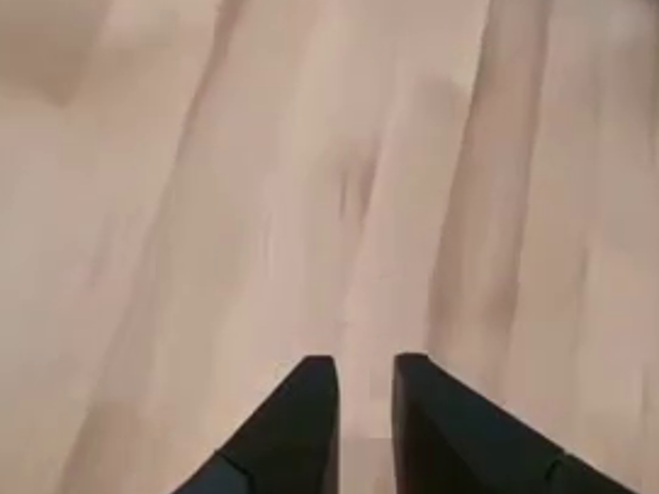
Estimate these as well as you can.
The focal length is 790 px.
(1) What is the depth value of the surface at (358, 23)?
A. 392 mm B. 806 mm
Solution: A. 392 mm
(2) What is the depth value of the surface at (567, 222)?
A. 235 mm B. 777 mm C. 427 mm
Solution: C. 427 mm
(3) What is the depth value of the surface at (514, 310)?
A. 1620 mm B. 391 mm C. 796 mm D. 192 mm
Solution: B. 391 mm
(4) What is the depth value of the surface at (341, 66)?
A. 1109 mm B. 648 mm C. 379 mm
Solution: C. 379 mm
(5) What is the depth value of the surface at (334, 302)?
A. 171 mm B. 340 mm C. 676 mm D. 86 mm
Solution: B. 340 mm
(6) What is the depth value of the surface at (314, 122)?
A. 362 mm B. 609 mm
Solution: A. 362 mm
